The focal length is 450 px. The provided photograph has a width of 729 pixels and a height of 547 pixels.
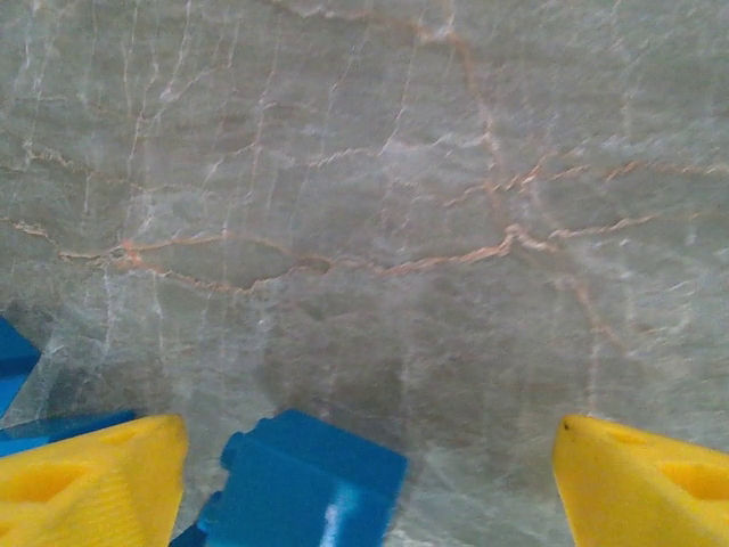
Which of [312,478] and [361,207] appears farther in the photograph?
[361,207]

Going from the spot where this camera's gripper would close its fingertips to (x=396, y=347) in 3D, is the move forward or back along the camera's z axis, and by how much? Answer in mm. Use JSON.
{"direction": "forward", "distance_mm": 36}

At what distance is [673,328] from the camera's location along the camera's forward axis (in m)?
0.116

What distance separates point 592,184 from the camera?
12.4 cm

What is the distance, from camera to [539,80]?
0.129m

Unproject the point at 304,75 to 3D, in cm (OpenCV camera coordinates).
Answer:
(-2.1, -6.3, 14.3)

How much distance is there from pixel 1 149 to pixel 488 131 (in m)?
0.174

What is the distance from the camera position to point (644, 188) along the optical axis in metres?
0.121

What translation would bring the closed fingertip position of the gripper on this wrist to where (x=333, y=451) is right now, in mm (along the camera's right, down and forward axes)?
(-9, 11, 19)

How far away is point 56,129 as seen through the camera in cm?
15.9

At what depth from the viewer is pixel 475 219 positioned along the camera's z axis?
129 mm

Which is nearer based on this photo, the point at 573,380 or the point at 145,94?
the point at 573,380

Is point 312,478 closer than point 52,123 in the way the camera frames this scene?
Yes

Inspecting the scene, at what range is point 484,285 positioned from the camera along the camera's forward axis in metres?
0.127

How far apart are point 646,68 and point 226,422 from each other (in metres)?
0.161

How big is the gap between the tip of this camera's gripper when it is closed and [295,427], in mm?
34

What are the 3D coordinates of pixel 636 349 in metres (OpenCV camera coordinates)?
(0.071, 0.021, 0.118)

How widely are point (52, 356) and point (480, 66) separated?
16.9 centimetres

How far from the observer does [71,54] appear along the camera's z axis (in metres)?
0.161

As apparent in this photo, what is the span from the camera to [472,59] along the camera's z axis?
0.133 meters

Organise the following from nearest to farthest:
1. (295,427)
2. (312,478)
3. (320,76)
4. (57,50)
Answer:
1. (312,478)
2. (295,427)
3. (320,76)
4. (57,50)

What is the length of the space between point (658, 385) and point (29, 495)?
0.138 metres

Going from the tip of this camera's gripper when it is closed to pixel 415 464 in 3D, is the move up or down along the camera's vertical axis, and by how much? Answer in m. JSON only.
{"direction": "down", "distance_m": 0.020}

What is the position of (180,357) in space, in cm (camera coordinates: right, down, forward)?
(-6.0, 2.8, 14.2)

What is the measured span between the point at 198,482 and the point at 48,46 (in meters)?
0.165

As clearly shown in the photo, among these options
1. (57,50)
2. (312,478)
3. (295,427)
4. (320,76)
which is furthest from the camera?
(57,50)
